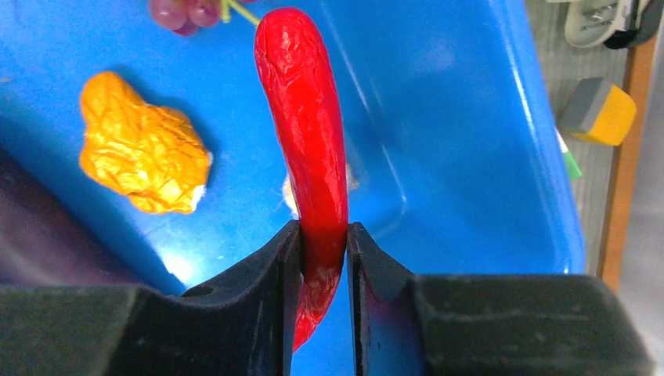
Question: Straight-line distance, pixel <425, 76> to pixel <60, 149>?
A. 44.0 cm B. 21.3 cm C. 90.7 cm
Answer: B. 21.3 cm

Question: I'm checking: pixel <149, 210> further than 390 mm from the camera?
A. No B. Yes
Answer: A. No

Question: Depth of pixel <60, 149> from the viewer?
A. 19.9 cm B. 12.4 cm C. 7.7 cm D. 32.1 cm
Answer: A. 19.9 cm

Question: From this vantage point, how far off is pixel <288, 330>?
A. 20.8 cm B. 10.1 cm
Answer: B. 10.1 cm

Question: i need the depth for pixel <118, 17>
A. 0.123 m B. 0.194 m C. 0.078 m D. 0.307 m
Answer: B. 0.194 m

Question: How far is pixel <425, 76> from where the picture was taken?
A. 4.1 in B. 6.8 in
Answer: B. 6.8 in

